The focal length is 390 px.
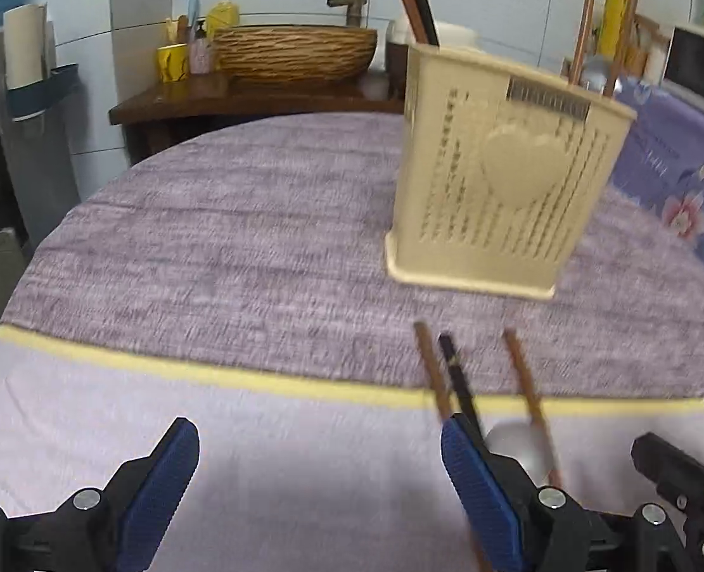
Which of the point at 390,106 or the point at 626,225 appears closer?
the point at 626,225

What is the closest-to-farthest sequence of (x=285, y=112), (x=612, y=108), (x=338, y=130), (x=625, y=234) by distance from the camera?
(x=612, y=108), (x=625, y=234), (x=338, y=130), (x=285, y=112)

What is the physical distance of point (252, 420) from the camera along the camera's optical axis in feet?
0.568

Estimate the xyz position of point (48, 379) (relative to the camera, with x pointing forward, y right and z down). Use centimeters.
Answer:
(16.8, -17.3, 5.0)

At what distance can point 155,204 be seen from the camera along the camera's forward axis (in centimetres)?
31.8

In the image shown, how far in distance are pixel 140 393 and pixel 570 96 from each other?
28.0 centimetres

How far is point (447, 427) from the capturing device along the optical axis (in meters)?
0.110

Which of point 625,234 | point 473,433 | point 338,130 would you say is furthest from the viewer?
point 338,130

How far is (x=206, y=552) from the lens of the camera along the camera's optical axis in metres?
0.120

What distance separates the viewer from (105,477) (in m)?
0.135

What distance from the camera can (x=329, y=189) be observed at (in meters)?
0.361

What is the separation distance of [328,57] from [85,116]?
574mm

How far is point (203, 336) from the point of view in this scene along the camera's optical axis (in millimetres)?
209

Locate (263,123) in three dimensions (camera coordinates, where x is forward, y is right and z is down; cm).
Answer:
(51.2, -12.2, -23.5)

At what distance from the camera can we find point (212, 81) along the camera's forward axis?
2.656ft

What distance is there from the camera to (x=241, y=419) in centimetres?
17.2

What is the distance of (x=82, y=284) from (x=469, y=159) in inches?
10.54

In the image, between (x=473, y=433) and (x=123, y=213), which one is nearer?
(x=473, y=433)

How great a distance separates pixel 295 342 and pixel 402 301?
0.249 ft

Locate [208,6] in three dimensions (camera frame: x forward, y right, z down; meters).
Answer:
(0.869, -0.393, -0.839)

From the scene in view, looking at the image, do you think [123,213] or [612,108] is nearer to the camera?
[612,108]

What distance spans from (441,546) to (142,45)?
1091mm

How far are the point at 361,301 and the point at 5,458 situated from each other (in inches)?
9.18
